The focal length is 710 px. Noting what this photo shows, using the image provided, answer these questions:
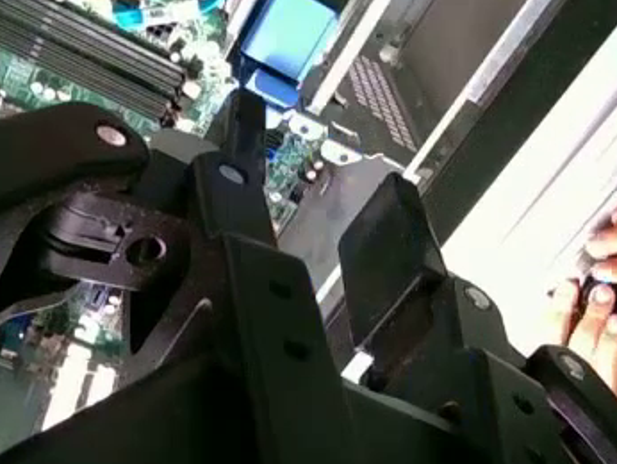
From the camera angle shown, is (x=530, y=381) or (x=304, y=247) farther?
(x=304, y=247)

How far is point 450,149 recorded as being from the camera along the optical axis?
249 mm

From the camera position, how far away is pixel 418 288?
13.6 centimetres

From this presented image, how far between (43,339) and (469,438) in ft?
1.359

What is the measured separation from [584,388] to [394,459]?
0.151 ft

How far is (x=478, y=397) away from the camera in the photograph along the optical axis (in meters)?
0.094

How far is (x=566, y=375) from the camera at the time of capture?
4.58 inches

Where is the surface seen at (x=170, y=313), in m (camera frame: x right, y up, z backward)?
(-0.020, -0.012, -0.103)

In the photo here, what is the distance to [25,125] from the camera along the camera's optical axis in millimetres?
96

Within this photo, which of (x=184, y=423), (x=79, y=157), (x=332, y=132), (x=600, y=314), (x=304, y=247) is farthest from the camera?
(x=600, y=314)

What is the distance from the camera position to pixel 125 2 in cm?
34.9

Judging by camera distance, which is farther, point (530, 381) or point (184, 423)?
point (530, 381)

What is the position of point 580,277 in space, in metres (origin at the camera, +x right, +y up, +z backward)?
(0.183, -0.031, -0.488)

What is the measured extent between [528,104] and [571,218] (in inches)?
10.06

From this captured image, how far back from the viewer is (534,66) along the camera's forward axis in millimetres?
231

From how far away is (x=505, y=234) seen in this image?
0.474 m

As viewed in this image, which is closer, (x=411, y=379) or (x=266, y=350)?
(x=266, y=350)

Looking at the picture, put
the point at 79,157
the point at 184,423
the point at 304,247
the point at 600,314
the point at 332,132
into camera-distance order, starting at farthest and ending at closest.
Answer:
the point at 600,314 → the point at 304,247 → the point at 332,132 → the point at 79,157 → the point at 184,423

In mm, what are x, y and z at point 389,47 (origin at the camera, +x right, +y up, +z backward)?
(45, 104, -397)

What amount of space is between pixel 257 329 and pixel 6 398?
0.384 metres

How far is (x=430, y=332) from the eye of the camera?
0.126m

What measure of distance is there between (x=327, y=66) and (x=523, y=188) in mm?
245

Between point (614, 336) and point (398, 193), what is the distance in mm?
356
